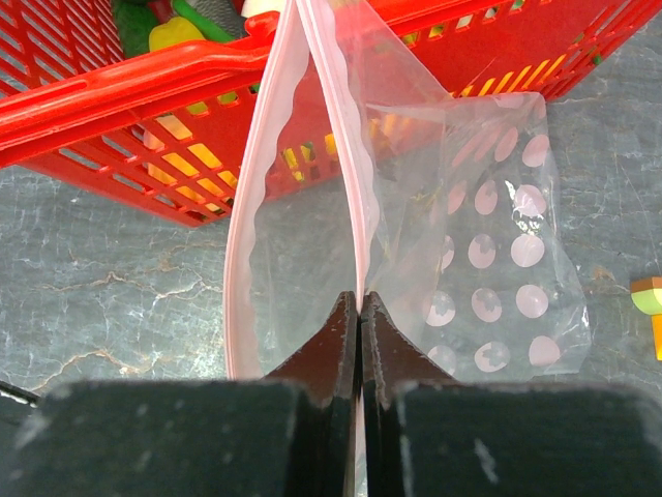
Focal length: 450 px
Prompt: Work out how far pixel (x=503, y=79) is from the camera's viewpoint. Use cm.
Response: From the viewpoint of this photo, pixel (x=503, y=79) is 31.0 cm away.

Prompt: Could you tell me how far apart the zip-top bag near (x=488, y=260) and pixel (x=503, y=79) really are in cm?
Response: The zip-top bag near (x=488, y=260) and pixel (x=503, y=79) are 13.6 cm apart.

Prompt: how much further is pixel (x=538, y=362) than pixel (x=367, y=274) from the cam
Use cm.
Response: The difference in camera distance, pixel (x=538, y=362) minus pixel (x=367, y=274), is 22.5 cm.

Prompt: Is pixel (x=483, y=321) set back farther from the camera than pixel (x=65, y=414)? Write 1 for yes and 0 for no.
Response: 1

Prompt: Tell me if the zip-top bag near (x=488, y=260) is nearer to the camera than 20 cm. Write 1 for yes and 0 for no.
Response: 0

